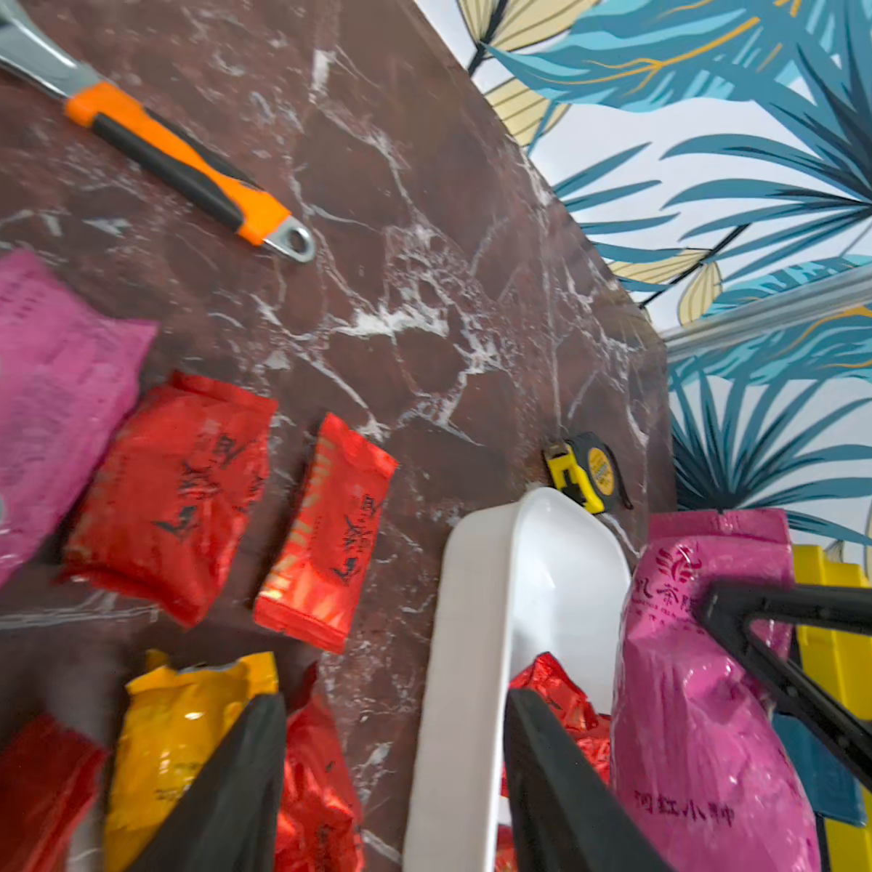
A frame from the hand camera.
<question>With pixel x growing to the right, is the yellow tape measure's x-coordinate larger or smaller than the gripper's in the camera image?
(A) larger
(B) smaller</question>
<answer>A</answer>
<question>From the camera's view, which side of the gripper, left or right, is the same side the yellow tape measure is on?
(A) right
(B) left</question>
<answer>A</answer>
